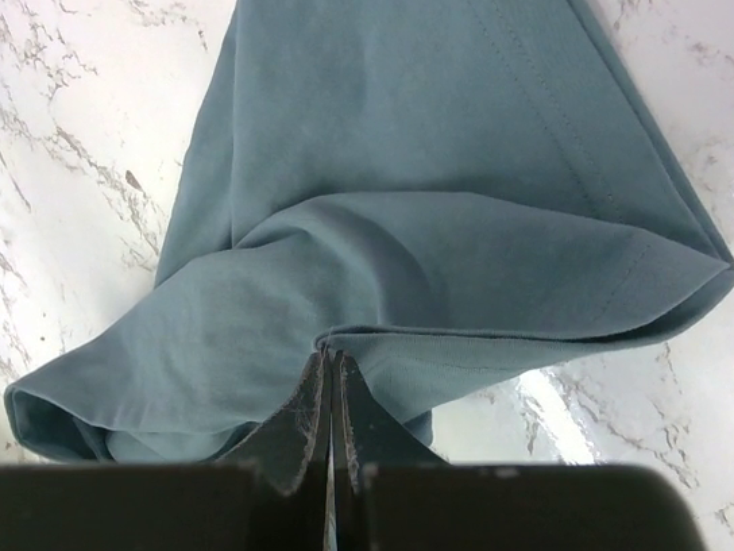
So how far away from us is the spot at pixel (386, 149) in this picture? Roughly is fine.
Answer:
about 8 in
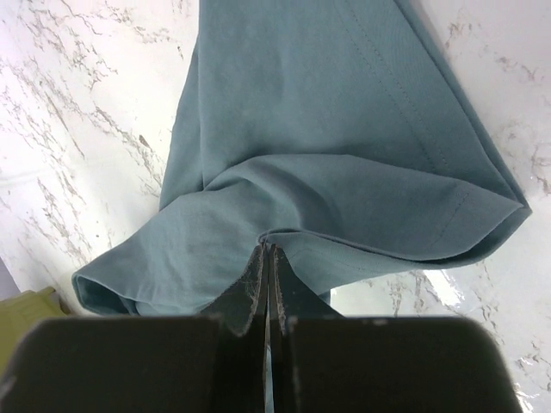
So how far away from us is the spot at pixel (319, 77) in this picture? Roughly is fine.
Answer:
about 7 in
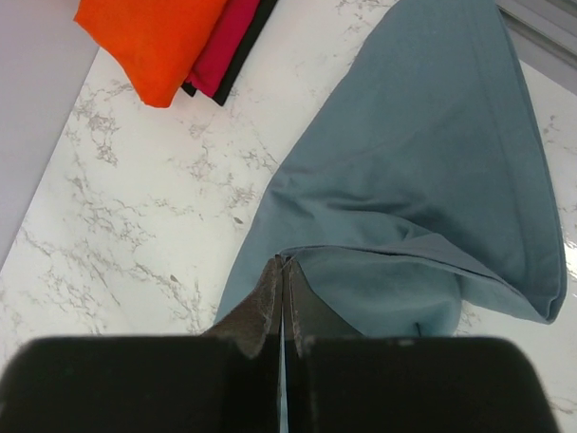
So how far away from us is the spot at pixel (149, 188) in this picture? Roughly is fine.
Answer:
about 19 in
